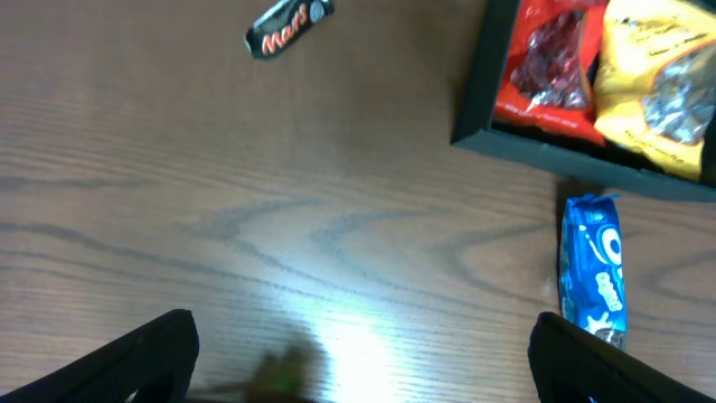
Query: What is the depth gap between the gripper fingertips and the blue Oreo pack at (590,250), along the approach direction only?
Result: About 17.7 centimeters along the axis.
Query: how far is the blue Oreo pack at (590,250) off the gripper centerline, left or right?
Result: Approximately 18.8 centimeters to the right.
Query: how much the gripper must go left-right, up-down and front-back for touching the yellow sweet packet at (655,85)?
Result: 22.9 centimeters to the right, 3.0 centimeters up and 22.0 centimeters forward to reach the yellow sweet packet at (655,85).
Query: would 13 centimeters of forward travel leave the gripper short of the red snack packet at (545,96)
(yes/no)
Result: Yes.
